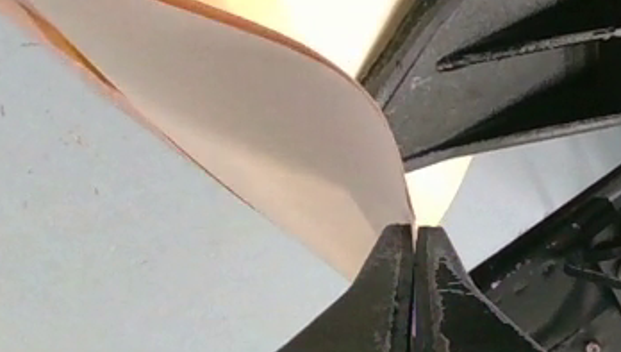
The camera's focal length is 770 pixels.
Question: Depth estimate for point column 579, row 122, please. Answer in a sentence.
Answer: The distance from the camera to point column 579, row 122 is 18.1cm.

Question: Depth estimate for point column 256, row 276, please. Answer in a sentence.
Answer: The distance from the camera to point column 256, row 276 is 45.6cm.

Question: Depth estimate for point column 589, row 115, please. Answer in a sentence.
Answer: The distance from the camera to point column 589, row 115 is 18.1cm.

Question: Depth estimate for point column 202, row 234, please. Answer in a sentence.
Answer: The distance from the camera to point column 202, row 234 is 45.0cm.

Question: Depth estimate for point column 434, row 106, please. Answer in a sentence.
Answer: The distance from the camera to point column 434, row 106 is 17.4cm.

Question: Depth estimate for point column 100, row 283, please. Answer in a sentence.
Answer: The distance from the camera to point column 100, row 283 is 44.1cm.

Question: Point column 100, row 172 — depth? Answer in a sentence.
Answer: The depth of point column 100, row 172 is 43.9cm.

